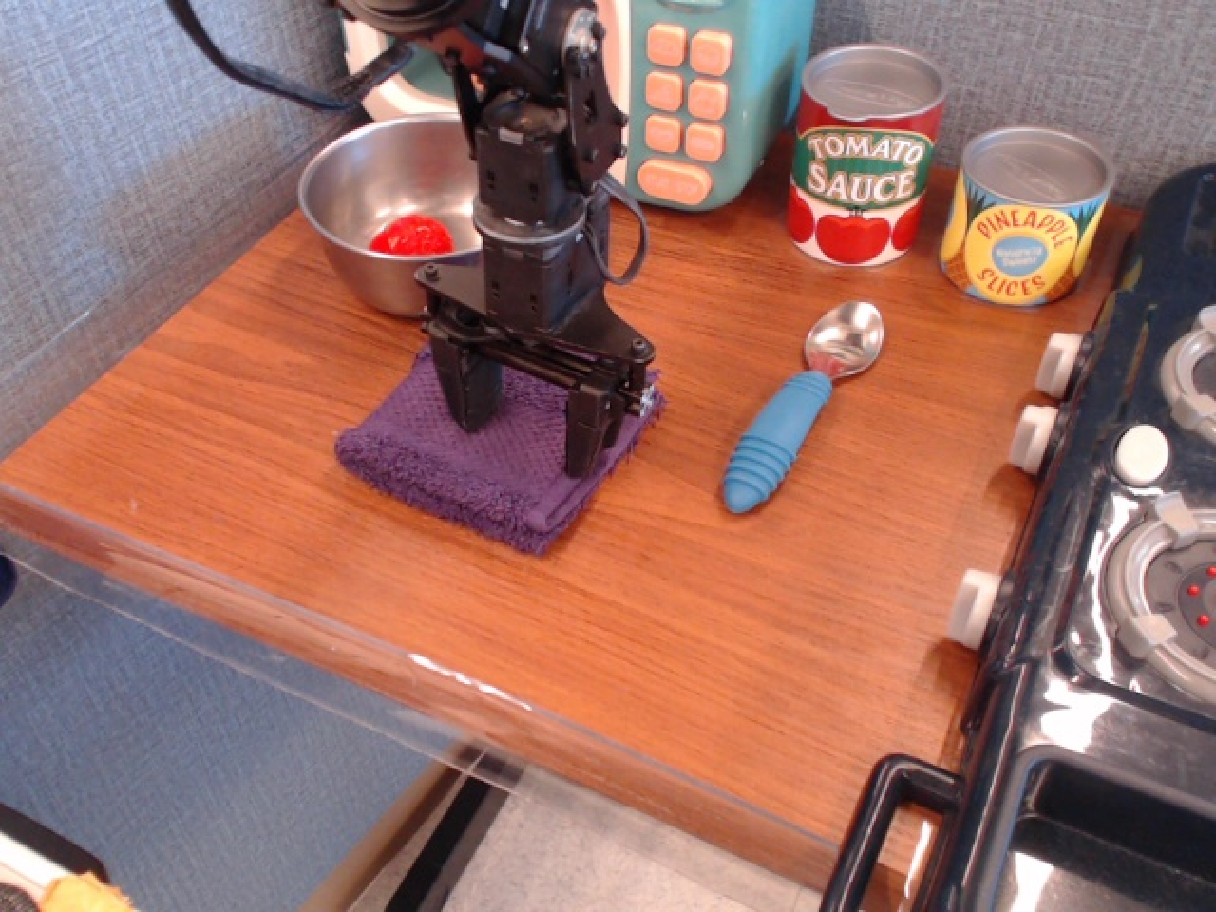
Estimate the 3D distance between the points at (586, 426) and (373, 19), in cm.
18.5
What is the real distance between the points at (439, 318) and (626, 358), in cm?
8.3
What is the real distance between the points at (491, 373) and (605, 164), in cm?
11.7
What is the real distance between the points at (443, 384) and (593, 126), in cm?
13.4
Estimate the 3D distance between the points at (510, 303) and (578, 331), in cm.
2.7
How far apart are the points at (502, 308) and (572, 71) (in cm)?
10.3
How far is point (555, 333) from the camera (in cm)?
42.5
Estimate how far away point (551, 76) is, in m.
0.345
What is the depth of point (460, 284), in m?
0.445
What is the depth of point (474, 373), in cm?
46.9
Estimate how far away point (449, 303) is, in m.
0.454
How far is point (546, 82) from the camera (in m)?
0.345
